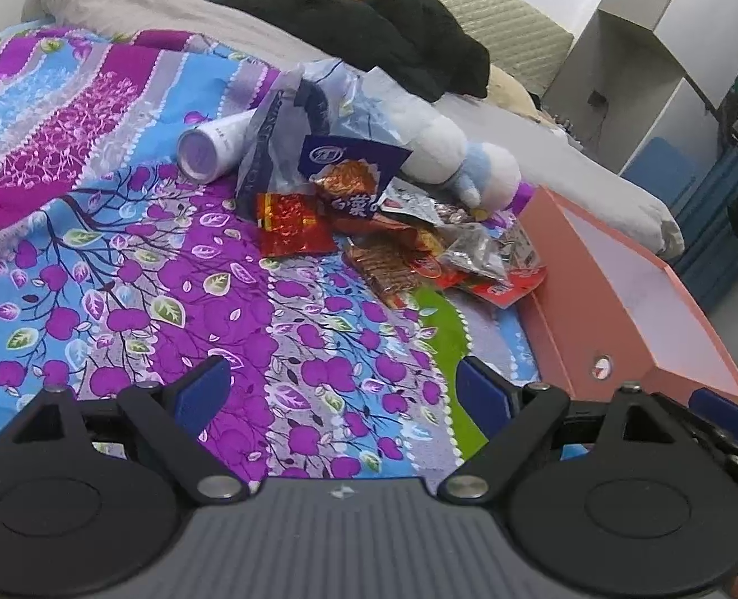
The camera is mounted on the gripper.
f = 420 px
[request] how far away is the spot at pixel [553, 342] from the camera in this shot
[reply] 406 millimeters
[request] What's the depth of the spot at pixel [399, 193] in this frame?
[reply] 539 millimeters
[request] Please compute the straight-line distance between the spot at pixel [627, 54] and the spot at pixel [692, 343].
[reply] 2155 millimeters
